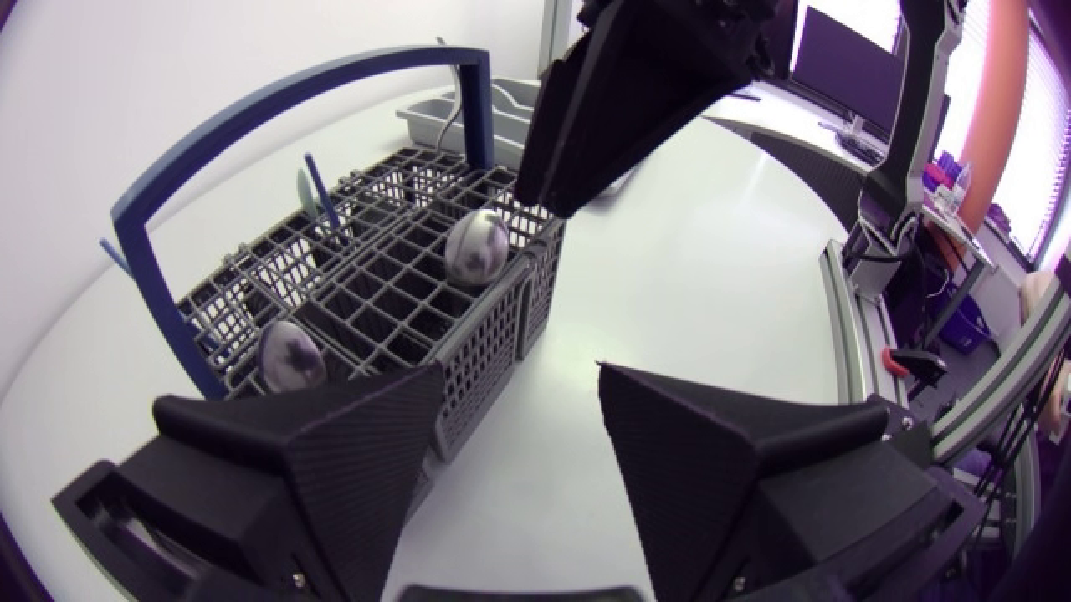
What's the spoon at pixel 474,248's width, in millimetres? About 30 mm.
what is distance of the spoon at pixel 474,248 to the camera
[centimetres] The spoon at pixel 474,248 sits about 17.0 cm away.
